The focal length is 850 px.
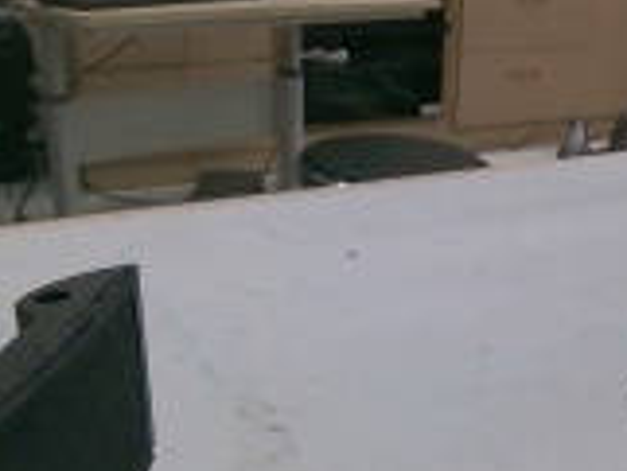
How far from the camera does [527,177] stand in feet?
1.904

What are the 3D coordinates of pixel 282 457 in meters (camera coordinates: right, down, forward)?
(-0.009, 0.064, 0.243)

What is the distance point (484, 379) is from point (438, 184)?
0.280 meters

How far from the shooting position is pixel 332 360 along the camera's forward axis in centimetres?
30.6

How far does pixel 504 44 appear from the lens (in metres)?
2.366

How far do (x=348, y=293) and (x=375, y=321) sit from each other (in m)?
0.031

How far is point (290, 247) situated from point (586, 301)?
0.148 meters

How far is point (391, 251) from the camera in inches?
16.69

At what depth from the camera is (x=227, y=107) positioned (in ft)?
5.725

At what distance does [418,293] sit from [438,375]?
81 millimetres

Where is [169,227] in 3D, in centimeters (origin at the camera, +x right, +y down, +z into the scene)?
(-7.4, -0.4, 45.0)

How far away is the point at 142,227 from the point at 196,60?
4.034 ft

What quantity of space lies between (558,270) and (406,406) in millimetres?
165

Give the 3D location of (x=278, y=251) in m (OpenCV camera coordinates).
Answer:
(-0.016, 0.008, 0.419)

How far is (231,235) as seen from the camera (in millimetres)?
444

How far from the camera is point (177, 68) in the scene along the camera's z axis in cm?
161.7

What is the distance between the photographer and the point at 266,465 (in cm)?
23.9

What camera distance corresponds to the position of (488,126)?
242.5 cm
